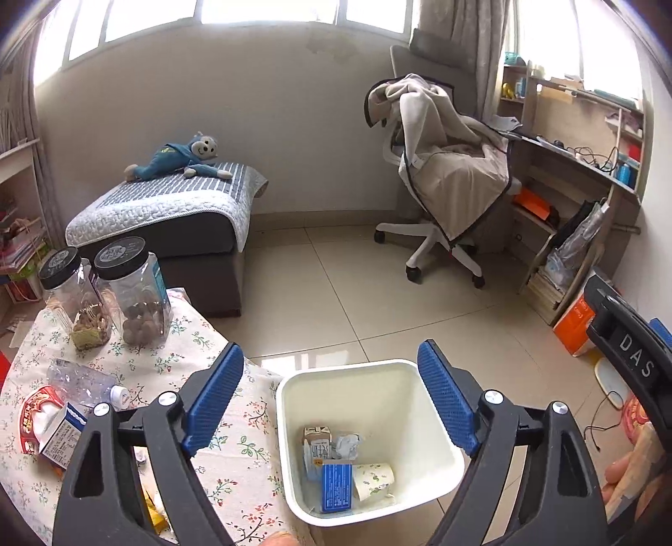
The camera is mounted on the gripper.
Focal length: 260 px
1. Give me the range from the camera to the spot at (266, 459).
24.3cm, roughly.
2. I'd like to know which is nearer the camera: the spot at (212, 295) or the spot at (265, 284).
That's the spot at (212, 295).
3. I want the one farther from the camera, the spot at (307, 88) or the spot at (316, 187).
That would be the spot at (316, 187).
